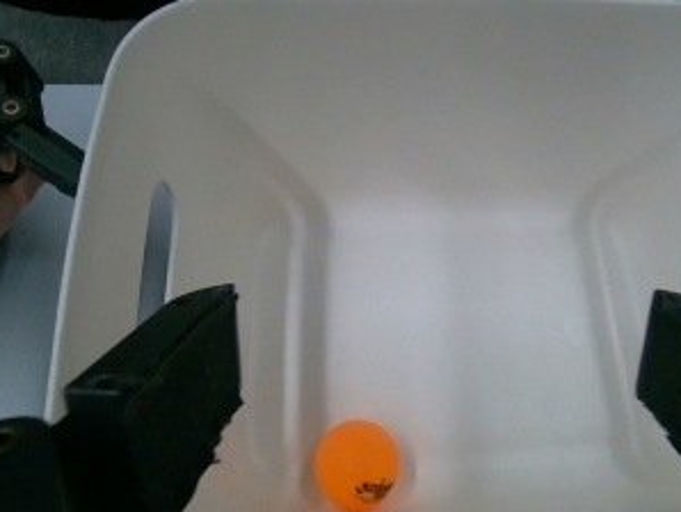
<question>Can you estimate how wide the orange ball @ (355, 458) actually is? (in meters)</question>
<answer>0.040 m</answer>
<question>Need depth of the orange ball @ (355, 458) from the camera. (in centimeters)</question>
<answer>23.5 cm</answer>
